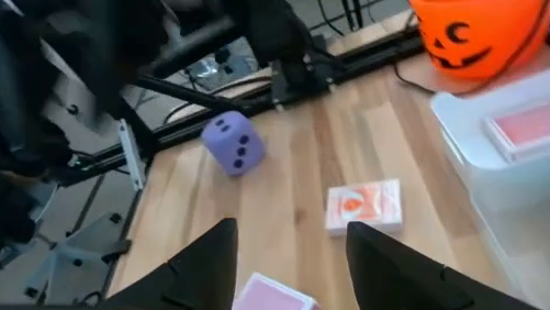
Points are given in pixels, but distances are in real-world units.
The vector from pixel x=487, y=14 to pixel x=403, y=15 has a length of 0.339 m.
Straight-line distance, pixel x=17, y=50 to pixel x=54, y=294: 2.081 m.
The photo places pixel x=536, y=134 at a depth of 0.412 m.
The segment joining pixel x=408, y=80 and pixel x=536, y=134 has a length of 0.233 m.
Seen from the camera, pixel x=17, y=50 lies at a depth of 0.208 m.
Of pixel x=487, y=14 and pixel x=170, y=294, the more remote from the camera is pixel x=487, y=14.
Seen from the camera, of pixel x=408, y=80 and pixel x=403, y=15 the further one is pixel x=403, y=15.
